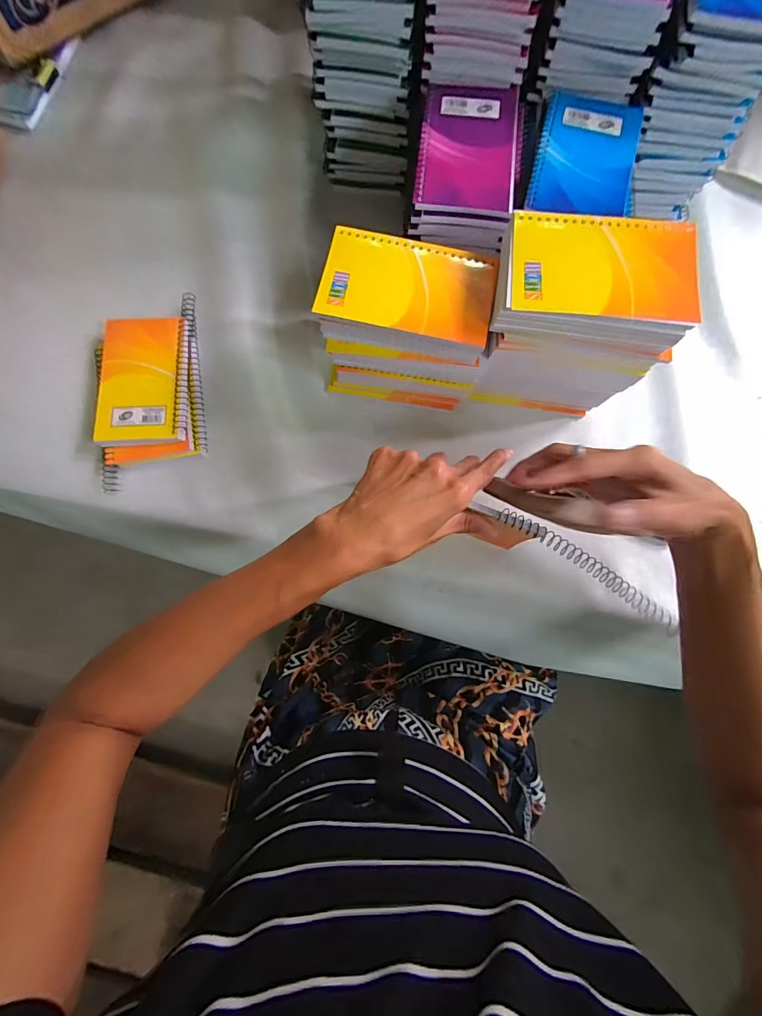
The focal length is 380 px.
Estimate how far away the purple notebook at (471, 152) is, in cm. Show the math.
Endpoints: (465, 87), (465, 212)
Physical size: about 10.8 cm
Apparent size = 212 - 87 = 125 px
Distance = focal length * physical size / apparent size = 380 * 10.8 / 125 = 32.8 cm
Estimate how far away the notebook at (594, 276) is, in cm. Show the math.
Endpoints: (500, 270), (697, 270)
Physical size: about 14.1 cm
Apparent size = 697 - 500 = 197 px
Distance = focal length * physical size / apparent size = 380 * 14.1 / 197 = 27.2 cm
